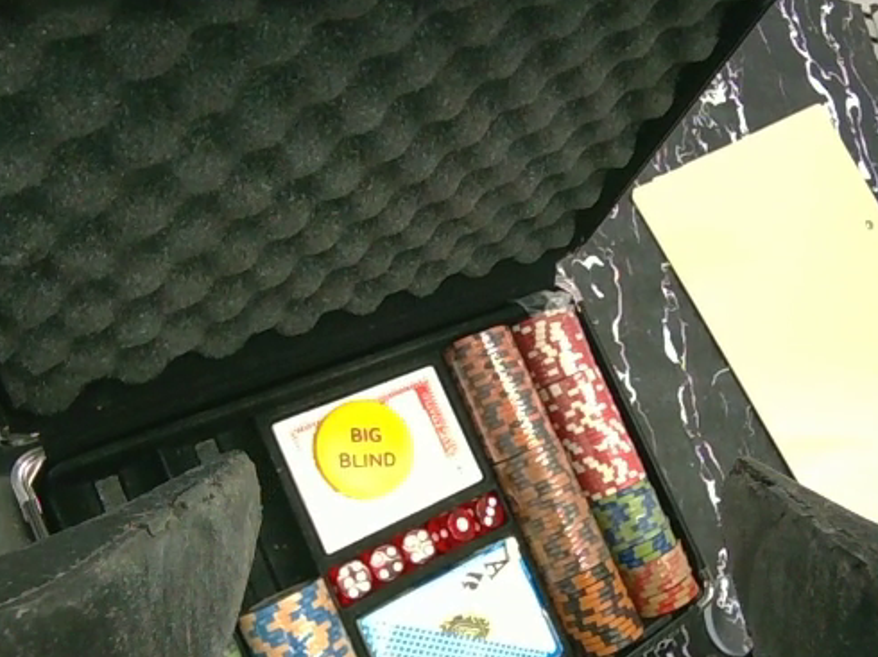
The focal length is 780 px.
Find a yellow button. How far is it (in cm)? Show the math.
Position in the image: (364, 450)
Edge pixels: (314, 450), (411, 450)
Size in pixels = 411 - 314 = 97 px
Physical size ≈ 4.7 cm
Distance = focal length × physical size / size in pixels = 780 × 4.7 / 97 = 37.8 cm
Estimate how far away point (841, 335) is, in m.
0.60
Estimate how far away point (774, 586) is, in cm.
12.0
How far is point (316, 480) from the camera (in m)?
0.36
